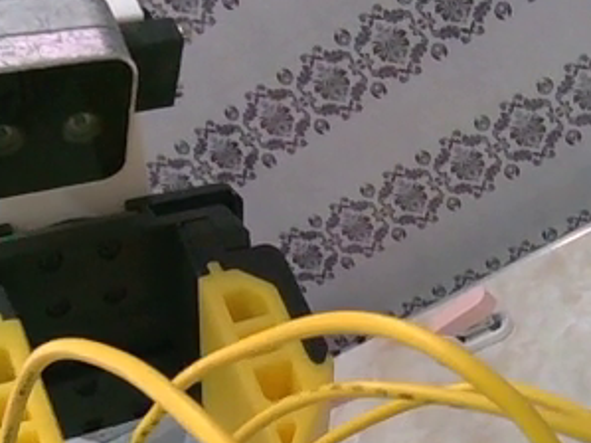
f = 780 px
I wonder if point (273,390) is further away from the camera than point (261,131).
Nope

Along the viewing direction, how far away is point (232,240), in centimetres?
21.6 cm

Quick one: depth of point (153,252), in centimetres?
21.5 cm

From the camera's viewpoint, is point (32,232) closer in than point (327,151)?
Yep

